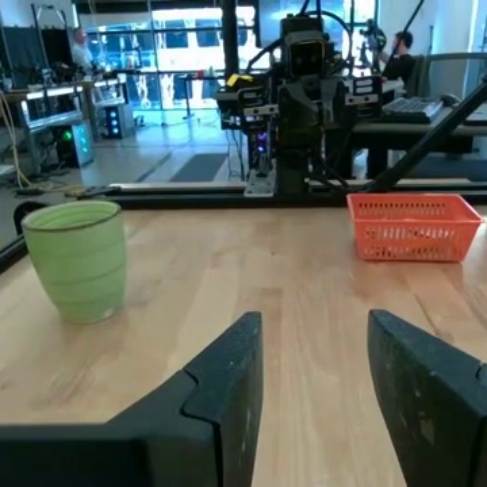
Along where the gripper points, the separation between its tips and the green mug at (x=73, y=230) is 0.262 meters.
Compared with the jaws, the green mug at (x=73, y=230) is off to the left.
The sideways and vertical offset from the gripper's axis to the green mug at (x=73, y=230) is 0.182 meters left and 0.059 meters down.
